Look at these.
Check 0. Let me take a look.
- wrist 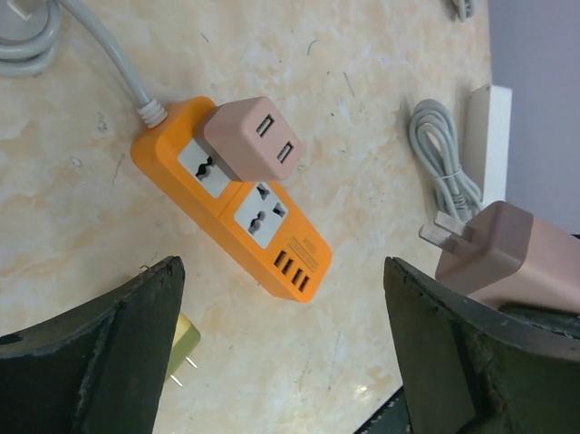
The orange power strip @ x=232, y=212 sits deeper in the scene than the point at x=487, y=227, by 9.3 centimetres.
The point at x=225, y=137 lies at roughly 19.4 centimetres from the camera.
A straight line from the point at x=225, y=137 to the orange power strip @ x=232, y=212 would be 5.5 centimetres long.
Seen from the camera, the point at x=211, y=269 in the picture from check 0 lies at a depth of 26.1 centimetres.
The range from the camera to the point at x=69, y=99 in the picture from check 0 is 19.7 centimetres.
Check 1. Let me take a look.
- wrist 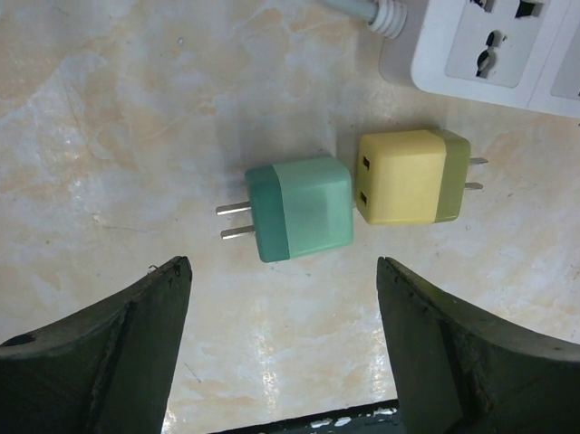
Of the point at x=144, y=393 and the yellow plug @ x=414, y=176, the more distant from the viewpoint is the yellow plug @ x=414, y=176.
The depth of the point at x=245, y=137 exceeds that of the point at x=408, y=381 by 6.9 centimetres.
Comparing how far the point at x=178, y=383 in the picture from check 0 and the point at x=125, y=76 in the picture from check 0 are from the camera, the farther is the point at x=178, y=383 in the picture from check 0.
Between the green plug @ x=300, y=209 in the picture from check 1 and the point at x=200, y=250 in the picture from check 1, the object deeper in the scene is the point at x=200, y=250 in the picture from check 1.
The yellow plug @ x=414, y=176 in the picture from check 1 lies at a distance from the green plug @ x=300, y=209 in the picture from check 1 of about 5.2 centimetres.
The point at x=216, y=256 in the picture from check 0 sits 26.3 centimetres from the camera.
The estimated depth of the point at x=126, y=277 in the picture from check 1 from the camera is 20.2 centimetres.
